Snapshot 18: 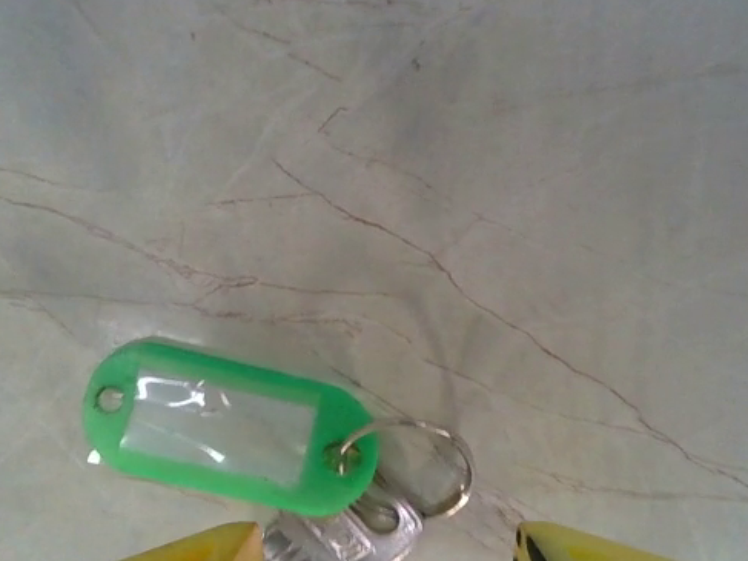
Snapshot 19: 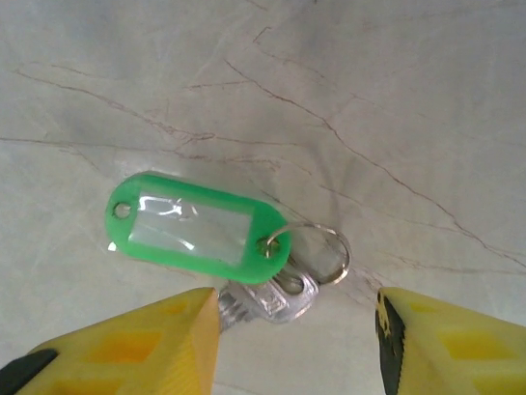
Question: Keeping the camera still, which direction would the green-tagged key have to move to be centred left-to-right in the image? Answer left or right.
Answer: Right.

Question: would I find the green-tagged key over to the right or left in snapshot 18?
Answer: Left.

